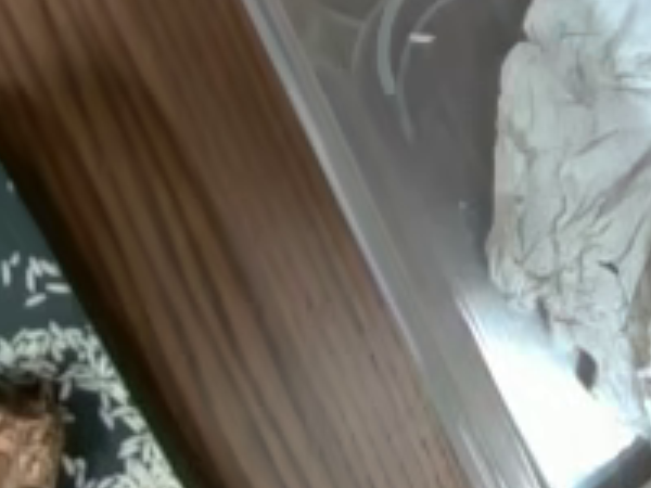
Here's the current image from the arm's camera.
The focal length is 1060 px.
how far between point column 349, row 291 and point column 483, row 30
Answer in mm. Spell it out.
Eighty-two millimetres.
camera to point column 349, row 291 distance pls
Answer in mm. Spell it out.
Three hundred four millimetres.
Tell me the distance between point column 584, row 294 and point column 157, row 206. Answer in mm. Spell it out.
One hundred twenty-one millimetres.
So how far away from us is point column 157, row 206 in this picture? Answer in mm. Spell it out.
Three hundred four millimetres.
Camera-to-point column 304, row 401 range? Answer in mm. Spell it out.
Three hundred eight millimetres.
